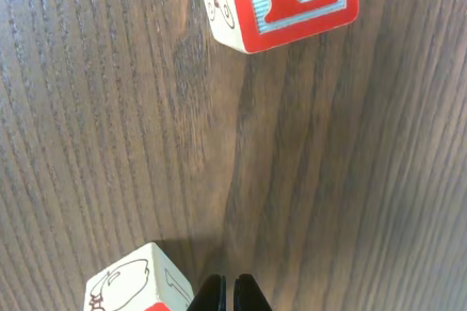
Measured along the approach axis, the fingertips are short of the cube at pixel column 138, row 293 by 10 mm.
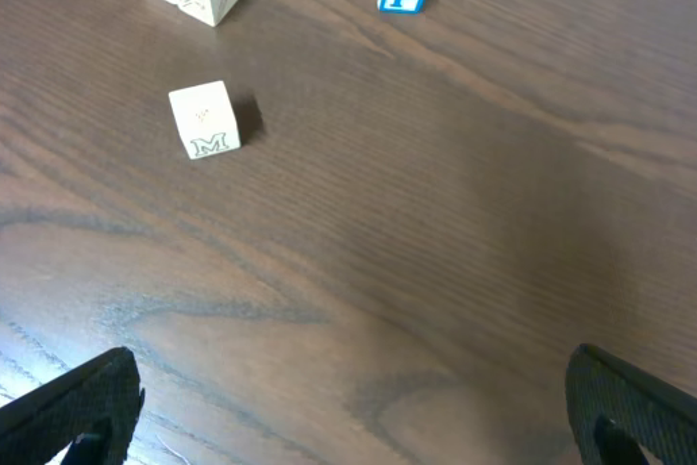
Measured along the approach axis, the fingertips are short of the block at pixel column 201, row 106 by 170 mm.
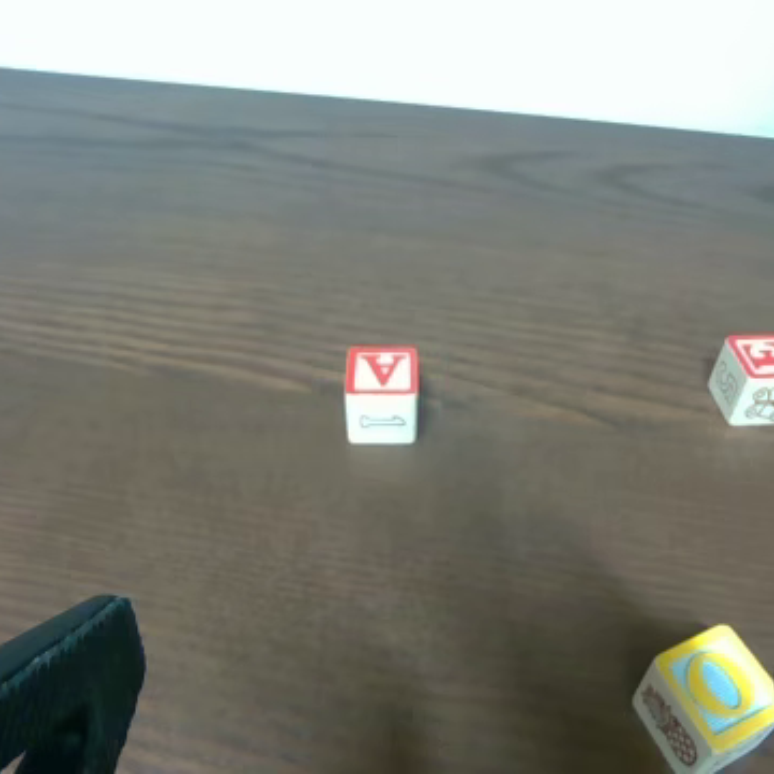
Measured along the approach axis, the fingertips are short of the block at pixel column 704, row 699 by 71 mm.
